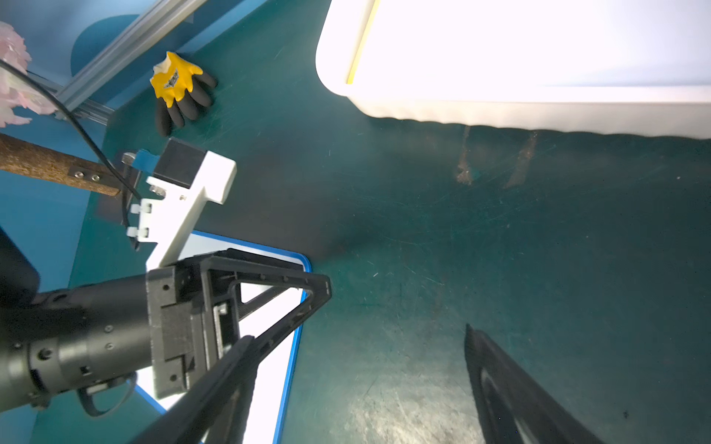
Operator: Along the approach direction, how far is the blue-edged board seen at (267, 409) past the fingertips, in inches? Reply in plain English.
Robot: Along the gripper's pointing direction, the blue-edged board seen at (267, 409) lies ahead of the fingertips by 3.1 inches.
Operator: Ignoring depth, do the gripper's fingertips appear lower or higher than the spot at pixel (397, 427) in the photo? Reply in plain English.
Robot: The gripper's fingertips are higher in the photo.
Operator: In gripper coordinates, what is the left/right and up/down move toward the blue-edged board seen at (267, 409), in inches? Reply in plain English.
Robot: The in-plane displacement from the gripper axis to the blue-edged board seen at (267, 409) amounts to 3.6 inches left and 7.6 inches down.
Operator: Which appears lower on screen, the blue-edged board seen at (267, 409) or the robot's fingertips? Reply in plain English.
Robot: The blue-edged board seen at (267, 409) is lower in the picture.
